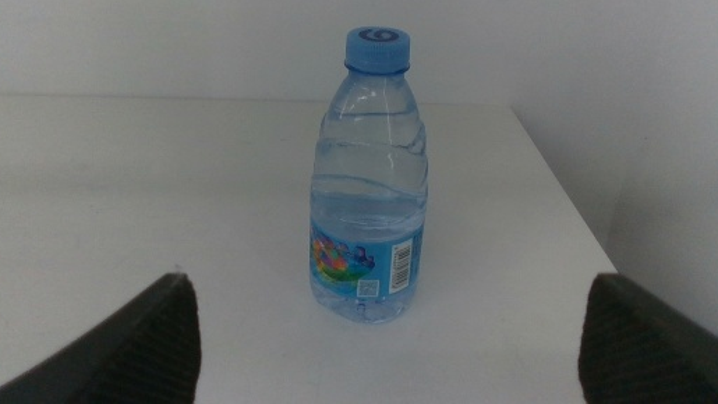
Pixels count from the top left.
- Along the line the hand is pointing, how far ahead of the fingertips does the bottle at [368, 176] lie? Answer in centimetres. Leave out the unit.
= 20.1
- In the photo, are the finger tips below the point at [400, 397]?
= no
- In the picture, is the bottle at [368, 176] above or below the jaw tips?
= above
